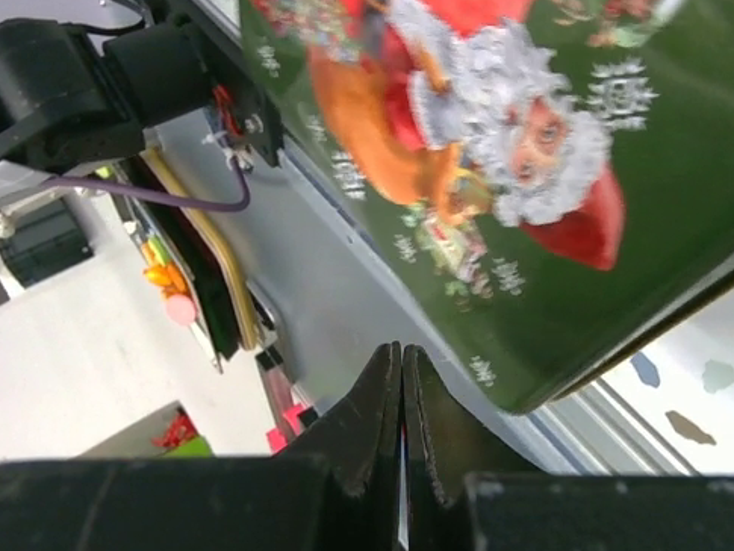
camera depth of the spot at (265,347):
0.799 m
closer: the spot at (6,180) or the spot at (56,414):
The spot at (6,180)
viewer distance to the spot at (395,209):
0.167 m
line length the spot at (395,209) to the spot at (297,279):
0.384 m
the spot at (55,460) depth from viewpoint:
0.035 m
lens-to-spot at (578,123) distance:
0.100 m
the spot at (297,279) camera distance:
0.544 m
